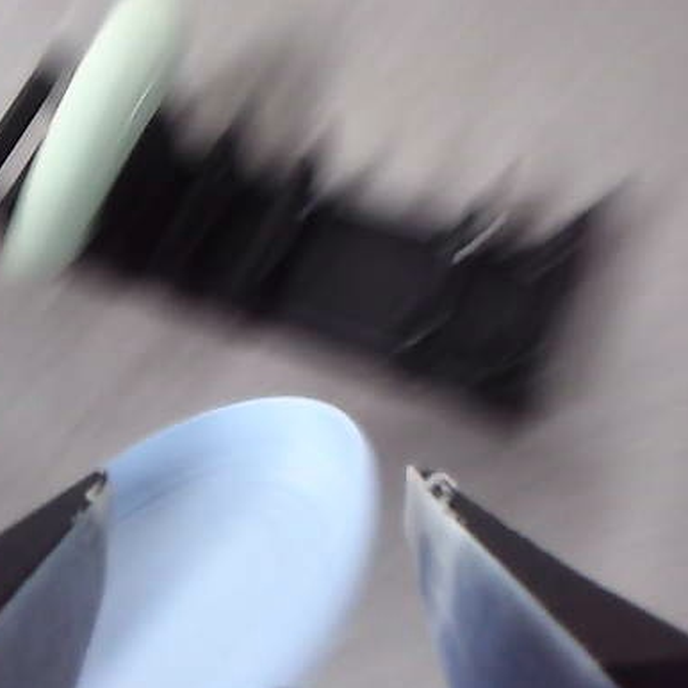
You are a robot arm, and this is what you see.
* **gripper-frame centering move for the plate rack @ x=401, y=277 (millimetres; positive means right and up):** 84, -81
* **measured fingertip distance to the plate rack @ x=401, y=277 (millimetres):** 405
